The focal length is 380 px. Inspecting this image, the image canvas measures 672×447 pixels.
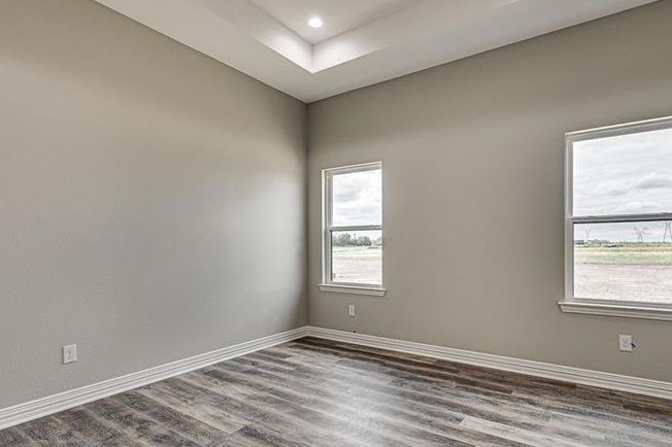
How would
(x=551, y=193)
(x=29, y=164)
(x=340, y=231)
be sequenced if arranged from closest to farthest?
(x=29, y=164)
(x=551, y=193)
(x=340, y=231)

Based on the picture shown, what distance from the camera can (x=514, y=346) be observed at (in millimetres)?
3332

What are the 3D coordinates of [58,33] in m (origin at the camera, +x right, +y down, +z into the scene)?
(-1.94, -1.33, 2.85)

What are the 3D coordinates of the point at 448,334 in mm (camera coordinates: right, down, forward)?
(1130, 1109, 3727)

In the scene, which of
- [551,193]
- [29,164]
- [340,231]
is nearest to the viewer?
[29,164]

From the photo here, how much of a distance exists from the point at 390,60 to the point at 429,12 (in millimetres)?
596

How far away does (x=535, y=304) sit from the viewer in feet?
10.7

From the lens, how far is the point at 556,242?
3193 millimetres

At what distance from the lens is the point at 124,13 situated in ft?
10.5

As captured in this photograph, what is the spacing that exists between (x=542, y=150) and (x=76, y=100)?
3.70 m

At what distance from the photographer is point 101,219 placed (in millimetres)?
3000

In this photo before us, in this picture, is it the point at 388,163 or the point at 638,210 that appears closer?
the point at 638,210

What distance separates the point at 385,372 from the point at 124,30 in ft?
11.8

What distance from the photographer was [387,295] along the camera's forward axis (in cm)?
420

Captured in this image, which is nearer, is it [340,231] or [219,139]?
[219,139]

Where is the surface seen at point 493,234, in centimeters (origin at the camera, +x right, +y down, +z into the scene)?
(146, 11, 351)

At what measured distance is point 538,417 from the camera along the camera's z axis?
2425 mm

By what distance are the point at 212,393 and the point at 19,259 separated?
1.61 meters

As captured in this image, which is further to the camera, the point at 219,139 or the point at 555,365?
the point at 219,139

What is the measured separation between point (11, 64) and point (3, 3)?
0.37m

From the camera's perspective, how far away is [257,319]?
417 cm

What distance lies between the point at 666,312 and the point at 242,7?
4.08 metres

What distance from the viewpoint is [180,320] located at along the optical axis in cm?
347
